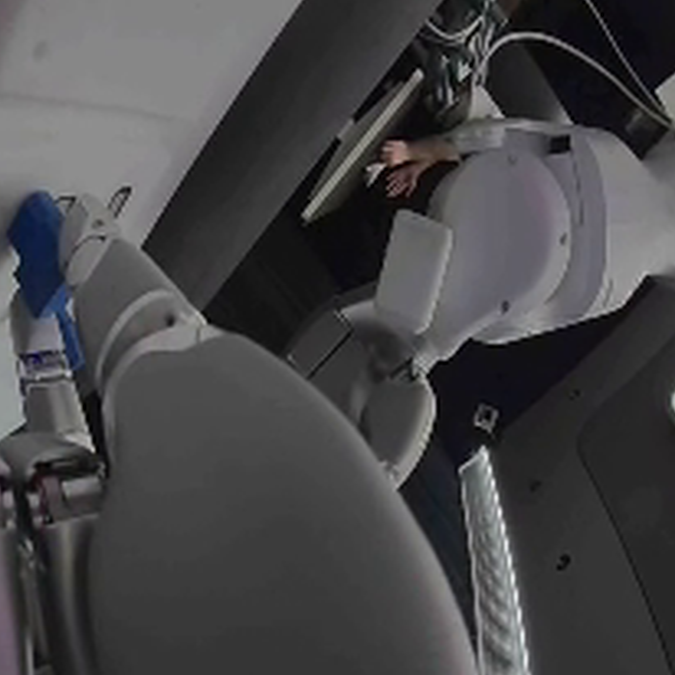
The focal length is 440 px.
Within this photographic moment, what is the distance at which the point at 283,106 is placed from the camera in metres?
0.313

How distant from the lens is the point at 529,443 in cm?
286.5

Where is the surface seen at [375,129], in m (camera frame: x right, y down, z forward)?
(0.161, -0.582, 1.567)

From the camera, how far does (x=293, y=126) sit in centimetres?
37.1

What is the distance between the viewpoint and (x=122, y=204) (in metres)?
0.165

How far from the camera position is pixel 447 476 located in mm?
3002

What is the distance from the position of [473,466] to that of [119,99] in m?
3.373

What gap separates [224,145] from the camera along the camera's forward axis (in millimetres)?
268

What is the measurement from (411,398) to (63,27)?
0.224 metres

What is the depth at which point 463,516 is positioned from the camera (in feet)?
9.644

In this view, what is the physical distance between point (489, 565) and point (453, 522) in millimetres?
322

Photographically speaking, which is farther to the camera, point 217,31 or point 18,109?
point 217,31

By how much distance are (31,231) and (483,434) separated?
3356mm

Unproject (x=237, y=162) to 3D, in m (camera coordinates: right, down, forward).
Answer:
(-0.068, -0.104, 0.314)

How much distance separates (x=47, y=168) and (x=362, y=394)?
0.202m

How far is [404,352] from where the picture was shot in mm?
278

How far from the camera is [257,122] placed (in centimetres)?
28.9

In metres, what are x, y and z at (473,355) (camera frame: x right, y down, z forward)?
(0.907, 0.081, 2.987)

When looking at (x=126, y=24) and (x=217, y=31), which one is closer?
(x=126, y=24)

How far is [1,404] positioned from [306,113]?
1.012 ft
